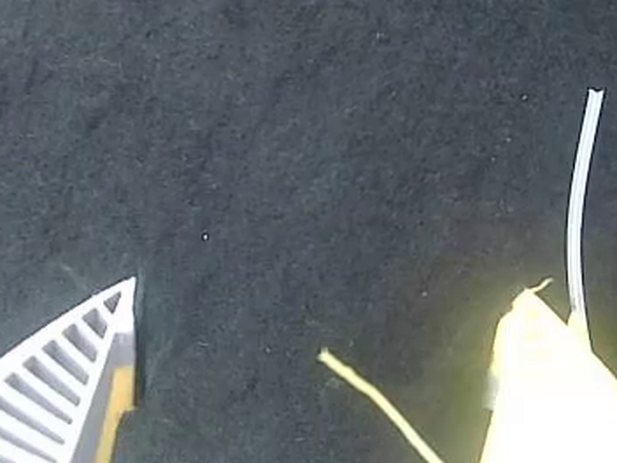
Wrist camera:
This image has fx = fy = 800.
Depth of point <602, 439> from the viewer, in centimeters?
Approximately 9.9 cm.
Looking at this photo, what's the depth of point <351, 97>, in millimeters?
Approximately 214 mm.
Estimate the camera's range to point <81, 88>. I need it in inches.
Approximately 8.4 in.
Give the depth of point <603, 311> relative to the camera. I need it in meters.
Approximately 0.206 m.
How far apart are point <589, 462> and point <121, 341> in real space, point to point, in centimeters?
Approximately 6.5 cm.
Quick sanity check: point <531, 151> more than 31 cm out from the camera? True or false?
False.
